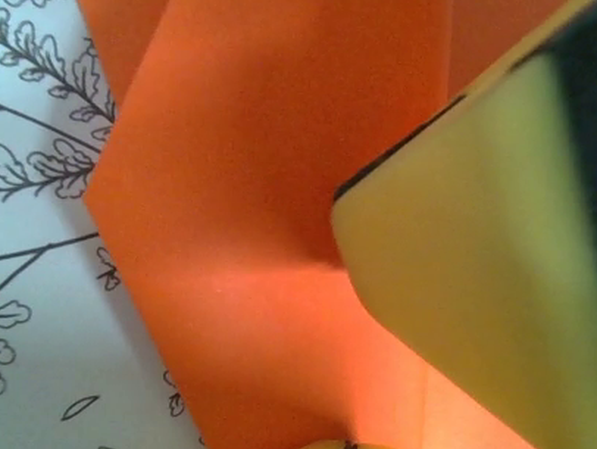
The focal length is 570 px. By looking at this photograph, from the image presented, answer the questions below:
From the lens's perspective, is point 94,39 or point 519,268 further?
point 94,39

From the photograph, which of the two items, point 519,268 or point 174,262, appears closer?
point 519,268

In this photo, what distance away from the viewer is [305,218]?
8.7 centimetres

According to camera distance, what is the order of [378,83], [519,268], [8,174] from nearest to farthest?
[519,268] → [8,174] → [378,83]

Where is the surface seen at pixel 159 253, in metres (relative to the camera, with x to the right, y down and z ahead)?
(-0.019, 0.004, 0.078)

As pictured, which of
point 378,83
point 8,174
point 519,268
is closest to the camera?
point 519,268

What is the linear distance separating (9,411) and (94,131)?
0.122ft

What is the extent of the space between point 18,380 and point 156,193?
29 millimetres

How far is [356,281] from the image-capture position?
0.225ft

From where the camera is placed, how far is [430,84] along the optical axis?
0.10 metres

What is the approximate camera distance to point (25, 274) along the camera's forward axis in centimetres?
7.4

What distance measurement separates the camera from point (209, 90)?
0.08 metres

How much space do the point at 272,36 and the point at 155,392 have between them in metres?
0.05

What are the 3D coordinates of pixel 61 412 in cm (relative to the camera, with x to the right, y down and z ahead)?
(-3.1, 2.5, 7.5)

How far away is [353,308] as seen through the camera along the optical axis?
9.1 centimetres

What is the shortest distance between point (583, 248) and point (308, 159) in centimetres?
5.5

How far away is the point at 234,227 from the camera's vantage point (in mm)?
82

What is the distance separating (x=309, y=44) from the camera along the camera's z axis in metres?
0.09

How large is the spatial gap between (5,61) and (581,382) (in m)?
0.07

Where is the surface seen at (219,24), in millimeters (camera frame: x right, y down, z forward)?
(-11, -28, 82)

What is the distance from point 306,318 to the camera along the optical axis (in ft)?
0.28

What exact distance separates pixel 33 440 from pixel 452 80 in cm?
8.7
